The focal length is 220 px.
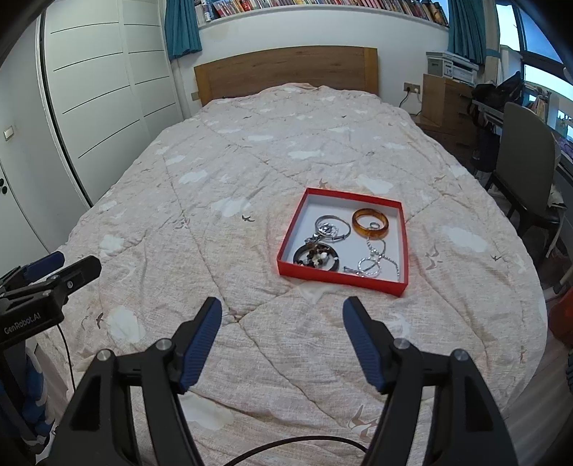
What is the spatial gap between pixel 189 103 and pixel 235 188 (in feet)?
6.137

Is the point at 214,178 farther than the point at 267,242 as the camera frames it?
Yes

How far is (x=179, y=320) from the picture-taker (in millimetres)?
314

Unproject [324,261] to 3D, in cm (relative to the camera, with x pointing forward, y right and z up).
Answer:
(36.4, 6.3, -4.6)

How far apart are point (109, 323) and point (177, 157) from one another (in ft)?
2.412

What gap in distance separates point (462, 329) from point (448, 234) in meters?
0.206

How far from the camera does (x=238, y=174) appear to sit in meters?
0.624

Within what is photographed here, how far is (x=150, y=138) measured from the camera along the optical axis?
139.1 cm

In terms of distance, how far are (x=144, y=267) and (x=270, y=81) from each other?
1.776m

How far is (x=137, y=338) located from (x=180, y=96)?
7.275ft

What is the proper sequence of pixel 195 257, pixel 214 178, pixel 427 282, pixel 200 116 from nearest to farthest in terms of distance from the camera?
pixel 427 282 → pixel 195 257 → pixel 214 178 → pixel 200 116

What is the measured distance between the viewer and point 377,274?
34.1 cm

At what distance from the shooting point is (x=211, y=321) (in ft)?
0.313

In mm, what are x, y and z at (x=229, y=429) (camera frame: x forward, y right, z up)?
(191, -71, -246)

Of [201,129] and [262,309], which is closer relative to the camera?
[262,309]

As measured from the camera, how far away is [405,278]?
298 mm

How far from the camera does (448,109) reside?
117.1 cm

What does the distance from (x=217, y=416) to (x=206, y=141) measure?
102.0 cm

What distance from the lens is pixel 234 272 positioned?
0.367m

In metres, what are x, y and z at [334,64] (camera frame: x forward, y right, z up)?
(1.390, 0.398, 1.374)

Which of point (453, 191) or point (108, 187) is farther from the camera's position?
point (108, 187)

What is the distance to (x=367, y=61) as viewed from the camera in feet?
4.338

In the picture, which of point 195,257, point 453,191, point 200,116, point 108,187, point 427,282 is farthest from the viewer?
point 200,116
